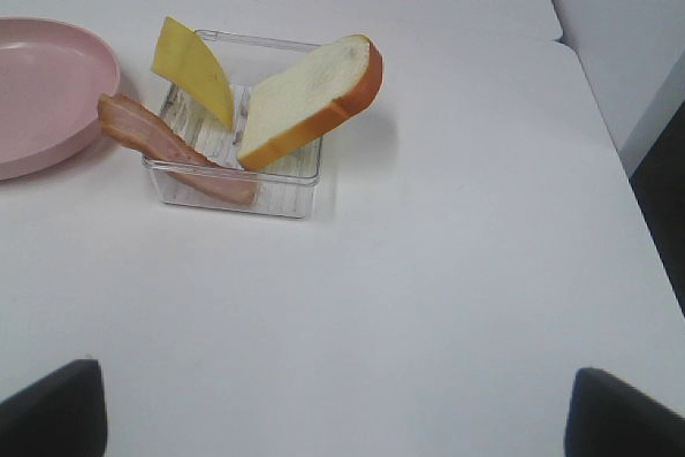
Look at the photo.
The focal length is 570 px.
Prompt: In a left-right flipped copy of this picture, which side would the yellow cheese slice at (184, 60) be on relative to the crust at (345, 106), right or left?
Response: right

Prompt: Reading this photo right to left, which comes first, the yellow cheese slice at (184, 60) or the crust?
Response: the crust

